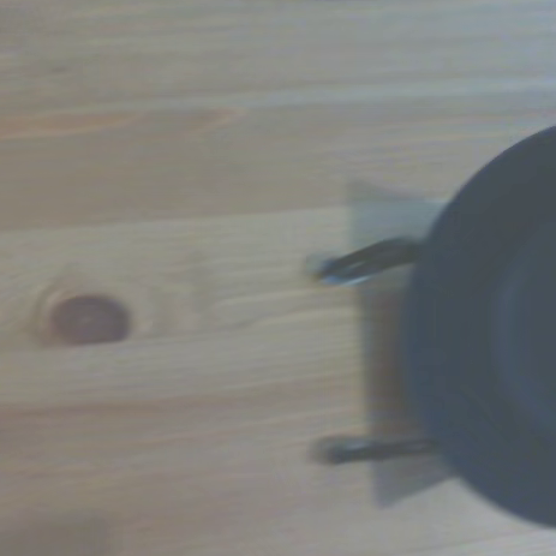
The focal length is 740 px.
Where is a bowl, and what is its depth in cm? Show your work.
Position in the image: (530, 328)
Opposite edges: (508, 149), (508, 509)
Apparent span = 509 - 149 = 360 px
Actual span: about 13.2 cm
Depth = focal length * actual span / apparent span = 740 * 13.2 / 360 = 27.1 cm
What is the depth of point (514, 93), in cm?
33.4
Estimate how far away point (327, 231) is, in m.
0.309
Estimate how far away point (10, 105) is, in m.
0.300
